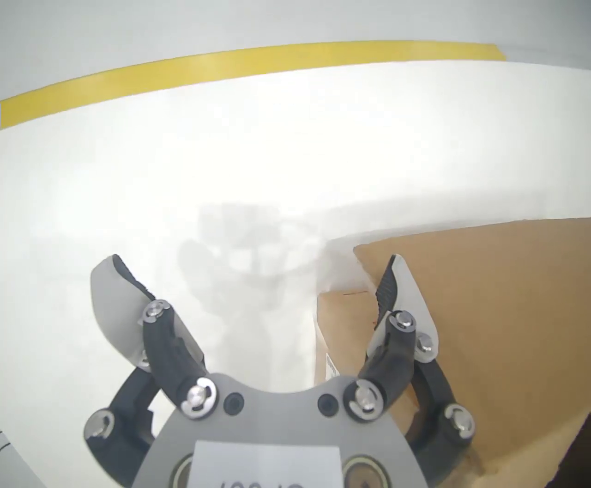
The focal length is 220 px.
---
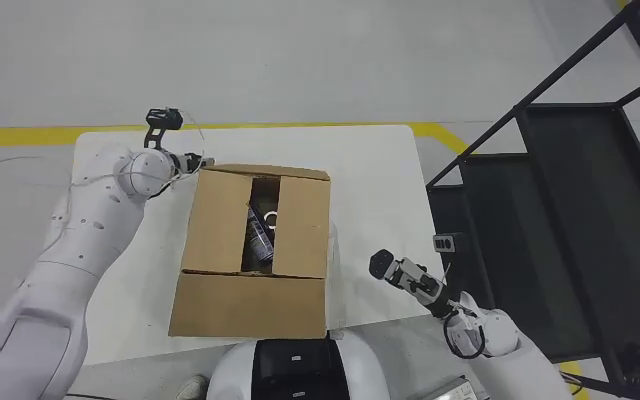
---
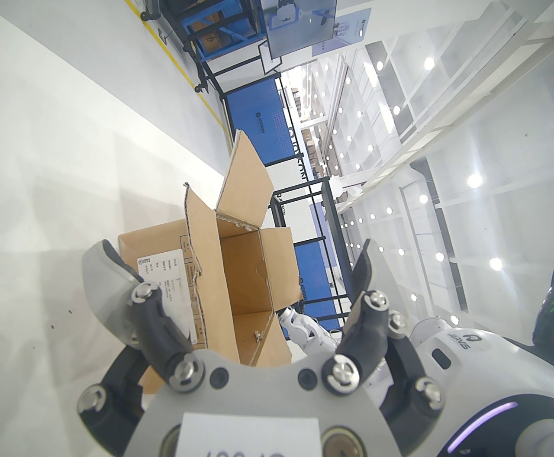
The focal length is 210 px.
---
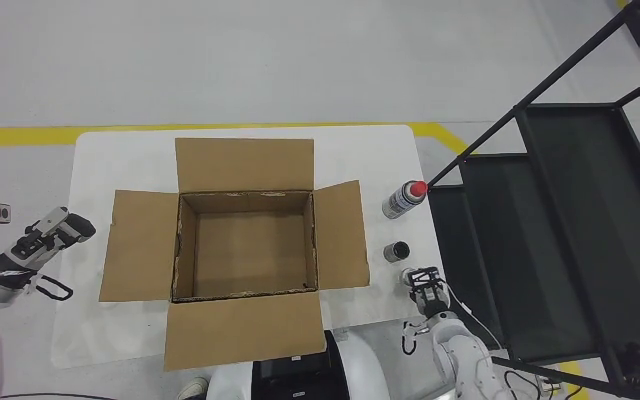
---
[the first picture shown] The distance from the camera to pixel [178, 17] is 643 millimetres.
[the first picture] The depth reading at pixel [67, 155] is 160 millimetres.
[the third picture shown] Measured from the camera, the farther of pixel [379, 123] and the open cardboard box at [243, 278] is pixel [379, 123].
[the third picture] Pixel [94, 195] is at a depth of 276 millimetres.
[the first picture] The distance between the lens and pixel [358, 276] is 212 millimetres.
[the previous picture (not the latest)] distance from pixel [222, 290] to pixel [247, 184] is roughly 176 millimetres
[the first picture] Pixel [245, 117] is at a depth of 178 millimetres.
